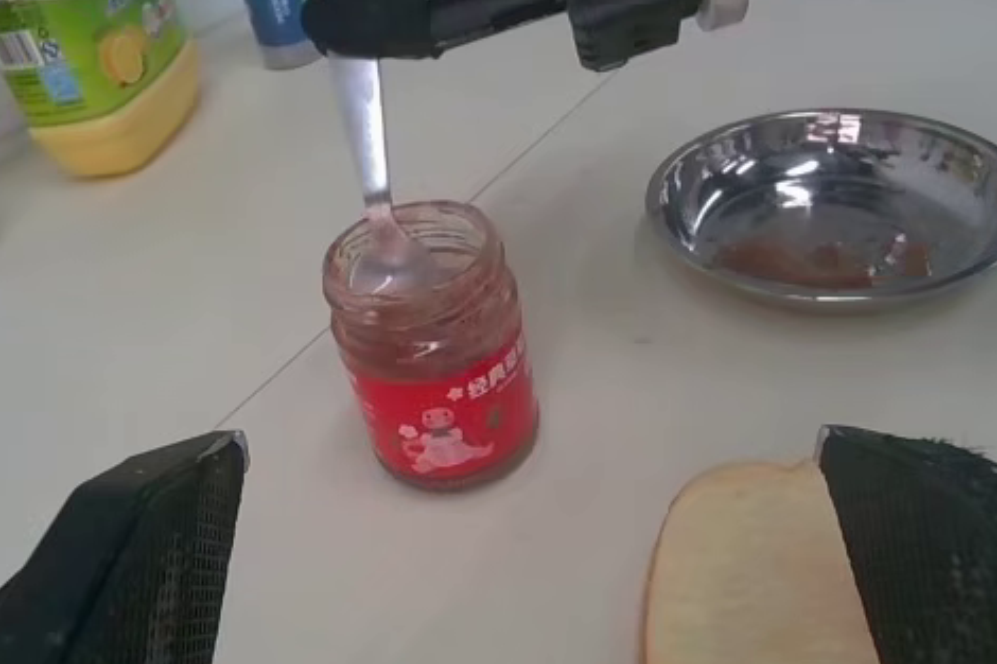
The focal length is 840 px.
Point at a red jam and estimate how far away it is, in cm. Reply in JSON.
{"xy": [448, 416], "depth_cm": 24.6}
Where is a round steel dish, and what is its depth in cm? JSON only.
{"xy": [841, 202], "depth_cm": 34.9}
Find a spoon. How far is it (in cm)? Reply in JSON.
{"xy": [363, 145], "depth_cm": 23.9}
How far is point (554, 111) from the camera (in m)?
0.467
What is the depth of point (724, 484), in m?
0.239
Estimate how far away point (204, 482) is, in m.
0.086
